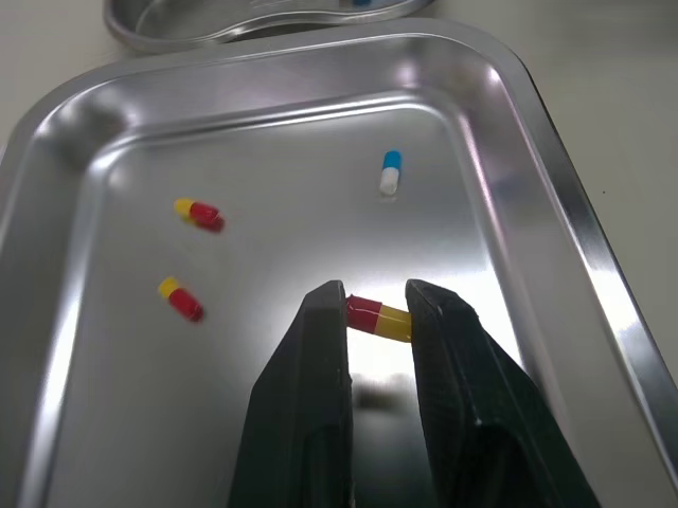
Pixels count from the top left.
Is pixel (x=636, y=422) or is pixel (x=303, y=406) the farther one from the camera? My answer is pixel (x=636, y=422).
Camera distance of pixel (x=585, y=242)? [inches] It's 5.0 in away.
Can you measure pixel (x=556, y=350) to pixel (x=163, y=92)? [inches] About 7.2 in, straight-line.
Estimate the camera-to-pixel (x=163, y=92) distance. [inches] Its depth is about 7.1 in.
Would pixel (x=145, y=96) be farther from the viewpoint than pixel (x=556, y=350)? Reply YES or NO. YES
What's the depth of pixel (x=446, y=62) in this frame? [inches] The camera is 6.8 in from pixel (x=446, y=62).
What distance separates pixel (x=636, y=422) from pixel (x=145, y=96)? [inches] The distance is about 8.3 in.
